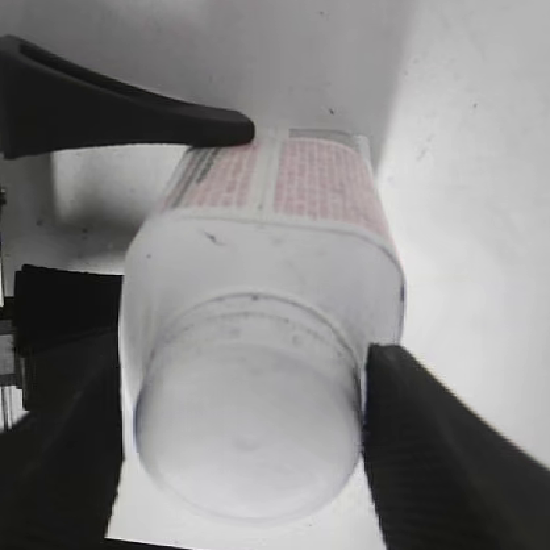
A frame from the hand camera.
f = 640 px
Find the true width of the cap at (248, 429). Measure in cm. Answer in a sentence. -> A gripper closing on the cap at (248, 429) needs an opening of about 3.7 centimeters.
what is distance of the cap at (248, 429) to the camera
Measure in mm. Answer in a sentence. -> The camera sees the cap at (248, 429) at a depth of 104 millimeters.
